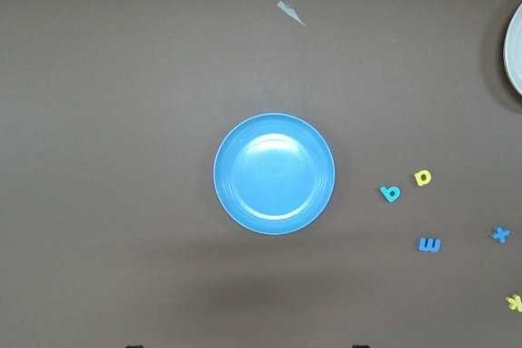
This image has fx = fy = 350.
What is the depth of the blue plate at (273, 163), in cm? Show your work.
Real size ~ 19.7 cm
Edge pixels: (274, 113), (274, 234)
Size in pixels = 234 - 113 = 121 px
Depth = focal length * real size / size in pixels = 350 * 19.7 / 121 = 57.0 cm
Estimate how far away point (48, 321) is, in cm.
63.5
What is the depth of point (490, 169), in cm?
59.7
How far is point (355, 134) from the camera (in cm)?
58.5
